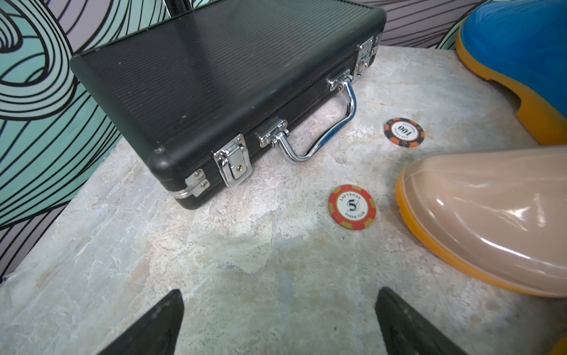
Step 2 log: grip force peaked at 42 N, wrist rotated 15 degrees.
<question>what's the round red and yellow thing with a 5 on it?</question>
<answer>A poker chip</answer>
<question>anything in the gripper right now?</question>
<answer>No, the gripper is empty and not touching anything.</answer>
<question>hmm, the black case seen at 214,77... left of my hand or right?</question>
<answer>left</answer>
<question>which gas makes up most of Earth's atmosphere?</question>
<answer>Nitrogen makes up most of it, at about 78 percent.</answer>
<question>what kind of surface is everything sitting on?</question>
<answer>A pale grey, marble-look surface</answer>
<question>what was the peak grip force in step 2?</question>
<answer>The grip force peaked at 42 N in step 2.</answer>
